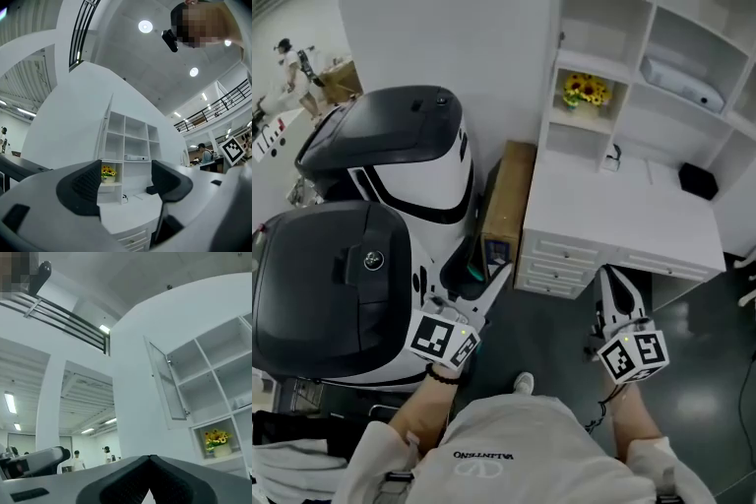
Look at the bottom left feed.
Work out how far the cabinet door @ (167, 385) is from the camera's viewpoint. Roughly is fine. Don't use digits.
Sixty-six centimetres.

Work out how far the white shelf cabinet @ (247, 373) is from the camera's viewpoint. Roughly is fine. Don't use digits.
Sixty centimetres.

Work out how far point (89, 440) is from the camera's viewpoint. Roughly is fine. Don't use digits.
Five hundred fifty-four centimetres.

